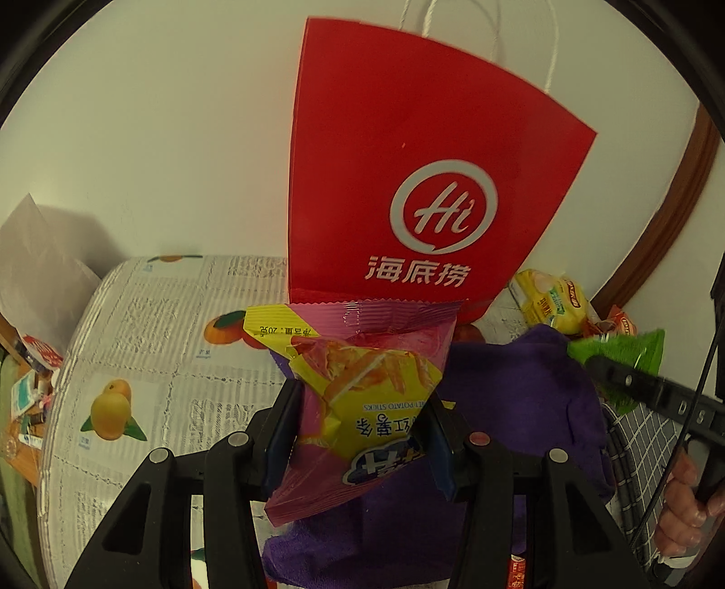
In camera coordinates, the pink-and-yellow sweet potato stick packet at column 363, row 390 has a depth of 86 millimeters.
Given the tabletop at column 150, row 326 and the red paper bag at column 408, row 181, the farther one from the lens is the tabletop.
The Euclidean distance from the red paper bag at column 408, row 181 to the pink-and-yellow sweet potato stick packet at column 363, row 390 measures 142 millimeters.
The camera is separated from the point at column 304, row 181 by 164 millimeters.
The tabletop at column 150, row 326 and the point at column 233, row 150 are 210 millimeters apart.
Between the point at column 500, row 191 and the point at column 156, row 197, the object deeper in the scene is the point at column 156, row 197.
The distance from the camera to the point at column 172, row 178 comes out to 237 millimeters.
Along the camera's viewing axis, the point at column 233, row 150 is 231 millimeters out.
